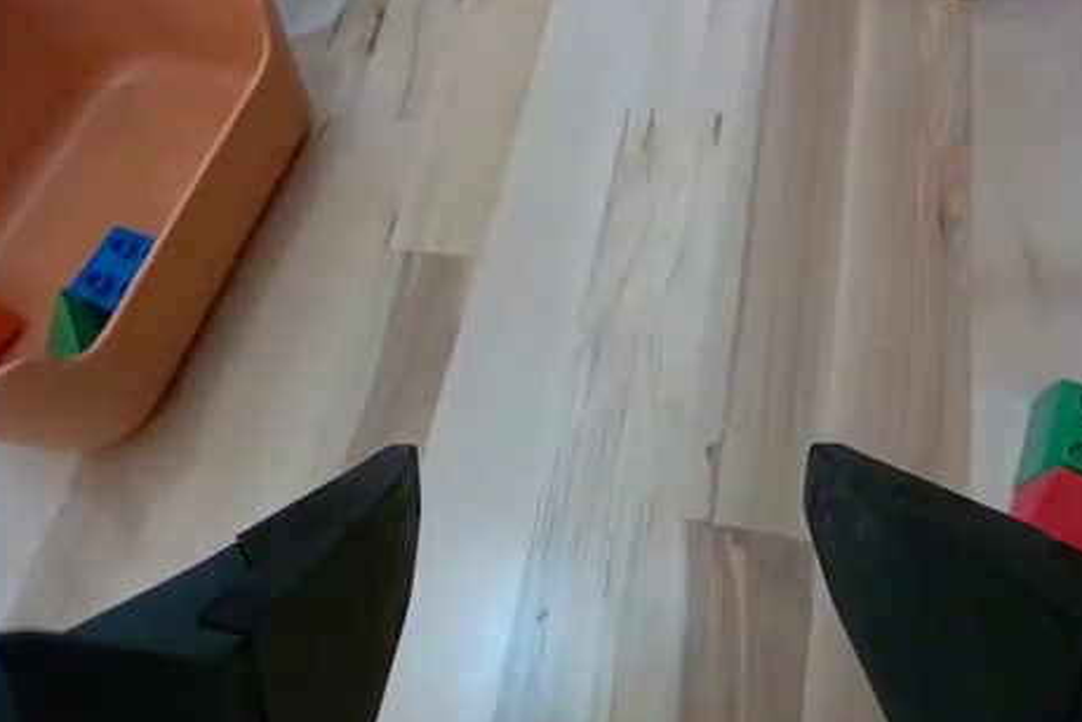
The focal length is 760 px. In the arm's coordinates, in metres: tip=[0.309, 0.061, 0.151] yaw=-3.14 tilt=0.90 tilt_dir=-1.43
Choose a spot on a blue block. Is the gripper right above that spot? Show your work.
Blue block: at (107, 273)
Spot straight below the gripper: (658, 649)
Gap right in the picture ≈ -0.193 m
Gap up in the picture ≈ 0.130 m
Picture right, in the arm's axes = (cos(yaw), sin(yaw)) = (cos(-3.14), sin(-3.14)) = (-1.000, -0.002)
Picture up, in the arm's axes = (-sin(yaw), cos(yaw)) = (0.002, -1.000)
Move = gap right × picture right + gap up × picture up = -0.193 × (-1.000, -0.002) + 0.130 × (0.002, -1.000) = (0.193, -0.130) m
New position = tip + move = (0.309, 0.061) + (0.193, -0.130) = (0.502, -0.069) m
Distance to move = √(0.193² + (-0.130)²) = 0.233 m
Lined up (within 0.02 m)? 0.233 ≥ 0.02, so no
